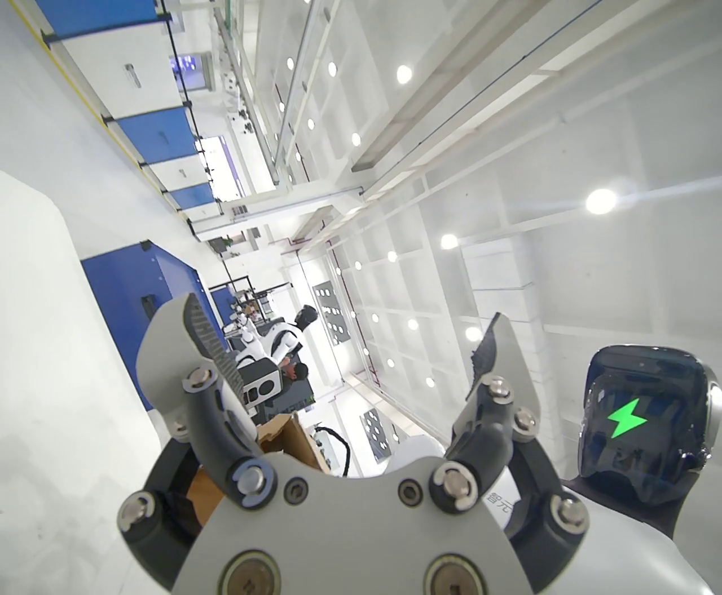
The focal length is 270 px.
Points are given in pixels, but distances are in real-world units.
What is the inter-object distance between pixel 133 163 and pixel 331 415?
645.7 centimetres

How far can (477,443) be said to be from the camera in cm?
6.9

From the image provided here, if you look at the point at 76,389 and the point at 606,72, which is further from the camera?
the point at 606,72

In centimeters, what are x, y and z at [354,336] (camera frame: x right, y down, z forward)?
(8.4, 87.3, 748.3)

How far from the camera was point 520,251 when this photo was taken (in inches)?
135.42

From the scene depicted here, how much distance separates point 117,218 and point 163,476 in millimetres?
3529

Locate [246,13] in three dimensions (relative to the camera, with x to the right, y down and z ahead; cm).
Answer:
(-198.7, -552.1, 467.6)

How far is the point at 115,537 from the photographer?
13.73 inches

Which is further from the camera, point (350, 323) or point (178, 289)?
point (350, 323)

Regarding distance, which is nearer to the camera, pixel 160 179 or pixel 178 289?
pixel 178 289

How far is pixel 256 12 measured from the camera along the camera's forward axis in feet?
15.391

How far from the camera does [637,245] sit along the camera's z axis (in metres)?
2.409

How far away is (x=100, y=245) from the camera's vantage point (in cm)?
207.0

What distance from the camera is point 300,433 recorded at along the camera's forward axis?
0.165m

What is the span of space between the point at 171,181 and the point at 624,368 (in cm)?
601.4

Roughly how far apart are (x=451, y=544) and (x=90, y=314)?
0.722 m

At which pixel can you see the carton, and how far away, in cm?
(288, 437), 16.8 cm

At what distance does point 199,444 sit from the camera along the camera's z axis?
6.6 centimetres
